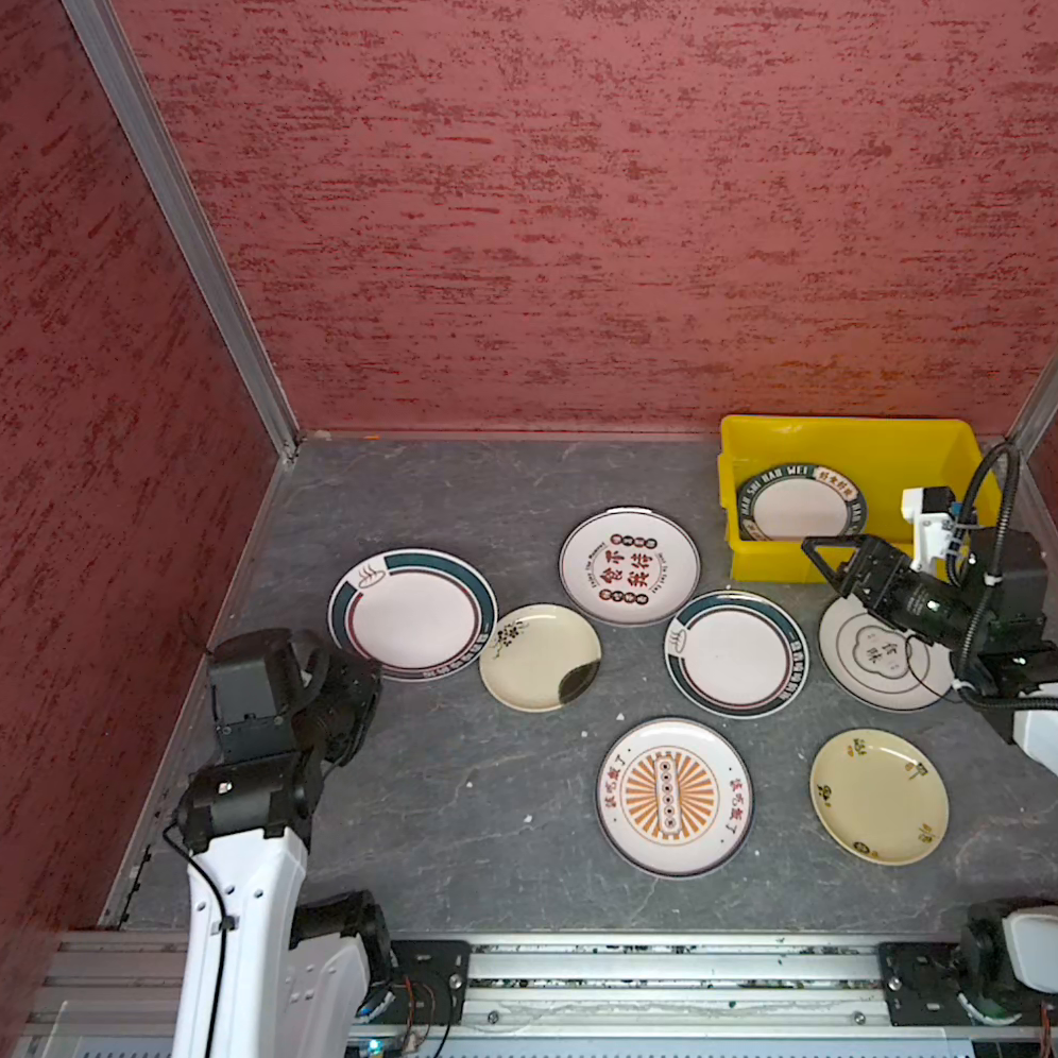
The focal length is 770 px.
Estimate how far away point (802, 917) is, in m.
0.797
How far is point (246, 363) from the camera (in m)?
1.146
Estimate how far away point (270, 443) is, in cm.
125.4
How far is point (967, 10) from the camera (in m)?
0.806
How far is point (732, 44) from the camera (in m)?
0.823
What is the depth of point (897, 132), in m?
0.900
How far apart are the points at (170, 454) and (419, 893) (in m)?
0.609
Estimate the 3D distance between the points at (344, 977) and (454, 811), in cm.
25.9
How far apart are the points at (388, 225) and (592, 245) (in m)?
0.266
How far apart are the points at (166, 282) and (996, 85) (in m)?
1.014
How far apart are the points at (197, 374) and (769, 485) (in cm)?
81.5
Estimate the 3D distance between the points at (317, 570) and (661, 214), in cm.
67.1
